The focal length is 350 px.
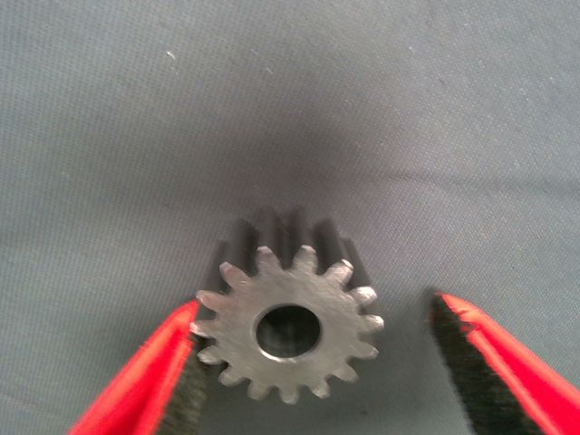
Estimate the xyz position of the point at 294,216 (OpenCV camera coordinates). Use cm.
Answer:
(0.0, -0.2, 8.7)

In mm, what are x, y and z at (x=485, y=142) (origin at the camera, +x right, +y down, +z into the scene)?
(46, -20, 83)

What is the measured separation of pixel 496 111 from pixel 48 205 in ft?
0.357

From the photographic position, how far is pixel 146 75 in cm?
7.5

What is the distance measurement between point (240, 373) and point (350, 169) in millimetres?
53

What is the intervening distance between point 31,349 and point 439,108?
0.418 ft

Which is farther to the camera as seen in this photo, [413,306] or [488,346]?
[413,306]

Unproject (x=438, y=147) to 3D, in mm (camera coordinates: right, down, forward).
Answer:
(35, -18, 83)

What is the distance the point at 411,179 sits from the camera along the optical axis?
3.39 inches

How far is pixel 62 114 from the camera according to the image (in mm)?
76

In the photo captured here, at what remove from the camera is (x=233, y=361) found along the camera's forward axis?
0.252ft

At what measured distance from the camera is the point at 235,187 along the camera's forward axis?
8.5 centimetres

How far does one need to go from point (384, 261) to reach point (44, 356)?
10.1 centimetres

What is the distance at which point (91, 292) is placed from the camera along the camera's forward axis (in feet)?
0.305

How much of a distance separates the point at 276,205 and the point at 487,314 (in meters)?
0.070

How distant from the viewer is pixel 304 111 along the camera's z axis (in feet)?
0.259

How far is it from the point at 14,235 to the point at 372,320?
0.089 meters

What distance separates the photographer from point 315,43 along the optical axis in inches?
2.91

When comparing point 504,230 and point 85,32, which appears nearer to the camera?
point 85,32

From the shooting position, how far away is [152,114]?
0.254 feet

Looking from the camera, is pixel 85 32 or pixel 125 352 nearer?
pixel 85 32
